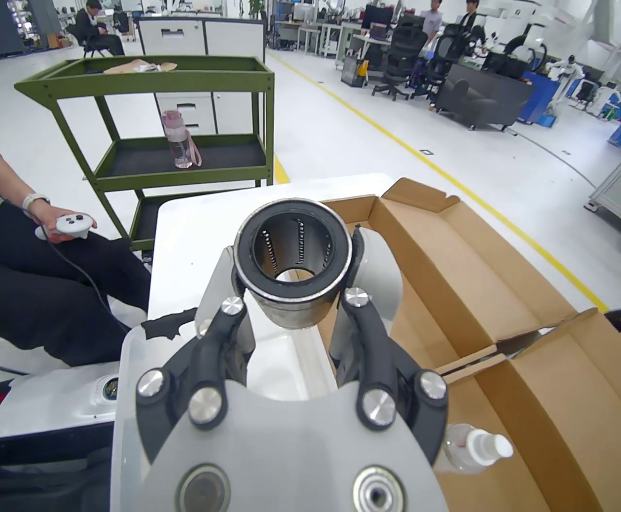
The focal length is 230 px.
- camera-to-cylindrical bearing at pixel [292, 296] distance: 10 cm
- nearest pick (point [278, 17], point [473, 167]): point [473, 167]
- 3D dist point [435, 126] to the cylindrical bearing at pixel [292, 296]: 351 cm
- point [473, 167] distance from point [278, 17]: 543 cm
